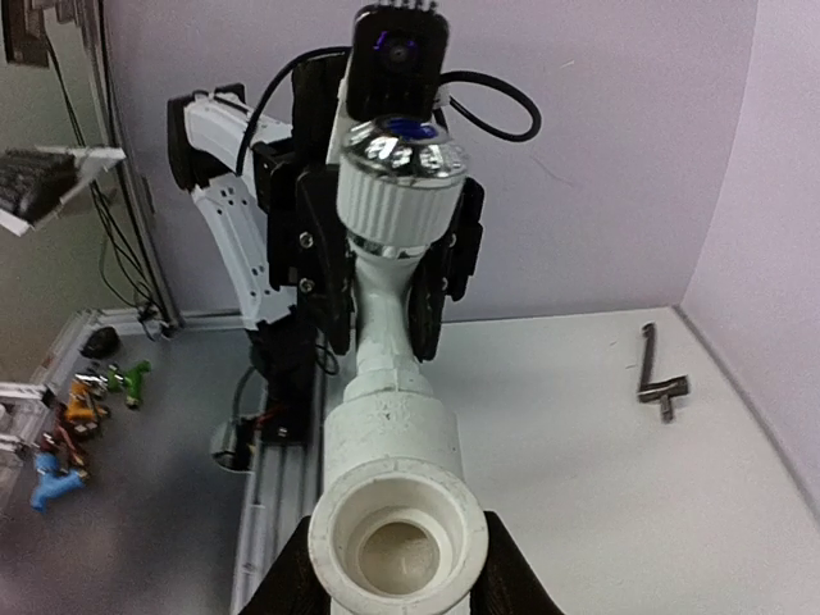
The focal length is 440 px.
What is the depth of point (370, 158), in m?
0.12
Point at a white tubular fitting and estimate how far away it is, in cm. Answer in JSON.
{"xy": [397, 541], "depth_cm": 8.1}
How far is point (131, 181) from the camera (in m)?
0.59
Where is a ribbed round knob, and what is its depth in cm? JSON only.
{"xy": [402, 173], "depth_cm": 11.4}
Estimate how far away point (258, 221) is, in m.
0.51
